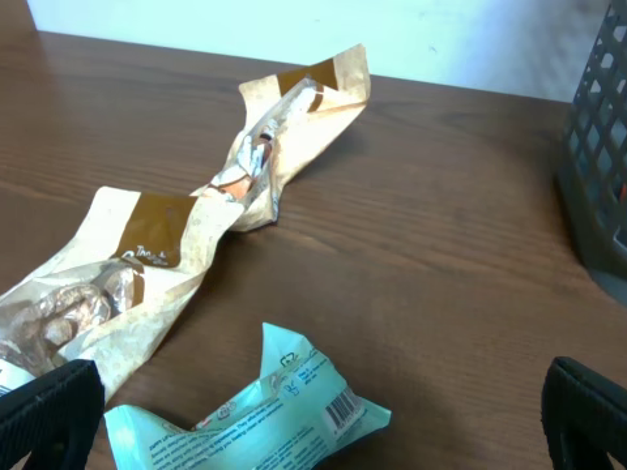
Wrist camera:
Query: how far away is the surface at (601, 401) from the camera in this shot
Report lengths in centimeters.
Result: 7.1 cm or so.
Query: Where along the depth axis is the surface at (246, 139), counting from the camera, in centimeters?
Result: Around 31.3 cm.
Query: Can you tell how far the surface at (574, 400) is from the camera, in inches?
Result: The surface at (574, 400) sits about 3.0 in away.
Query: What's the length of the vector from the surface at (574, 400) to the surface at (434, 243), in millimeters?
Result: Close to 274 mm.
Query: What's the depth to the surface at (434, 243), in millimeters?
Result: 344 mm.
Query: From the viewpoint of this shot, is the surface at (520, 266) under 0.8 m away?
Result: Yes
